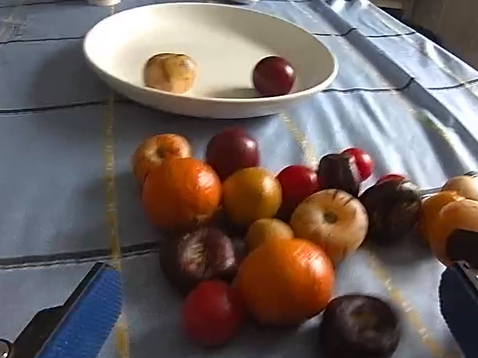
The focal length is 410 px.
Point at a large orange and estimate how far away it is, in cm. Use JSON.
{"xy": [284, 280], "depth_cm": 17.7}
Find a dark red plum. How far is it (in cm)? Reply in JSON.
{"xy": [274, 74], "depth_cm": 34.9}
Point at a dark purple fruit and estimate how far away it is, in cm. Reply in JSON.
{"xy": [360, 330], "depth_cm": 17.6}
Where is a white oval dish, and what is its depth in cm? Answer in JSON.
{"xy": [214, 14], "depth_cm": 48.4}
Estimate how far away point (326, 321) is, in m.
0.180
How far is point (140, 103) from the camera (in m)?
0.338
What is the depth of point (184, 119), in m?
0.332
